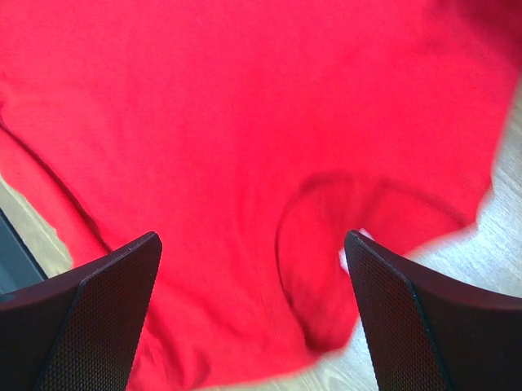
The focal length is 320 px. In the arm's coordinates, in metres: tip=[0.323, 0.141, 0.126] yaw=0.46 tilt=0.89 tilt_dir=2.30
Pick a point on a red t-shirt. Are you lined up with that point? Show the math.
Red t-shirt: at (249, 130)
Going straight down, the gripper lands at: (299, 218)
Gap right in the image: about -0.041 m
Gap up in the image: about 0.072 m
Image right, in the arm's axes = (cos(yaw), sin(yaw)) = (cos(0.46), sin(0.46)) = (0.896, 0.444)
Image up, in the arm's axes = (-sin(yaw), cos(yaw)) = (-0.444, 0.896)
Move = gap right * image right + gap up * image up = -0.041 * (0.896, 0.444) + 0.072 * (-0.444, 0.896) = (-0.069, 0.046) m
Target = tip + move = (0.323, 0.141) + (-0.069, 0.046) = (0.254, 0.187) m
Distance to move = sqrt((-0.069)^2 + 0.046^2) = 0.083 m
Lined up (within 0.02 m)? 0.083 >= 0.02, so no
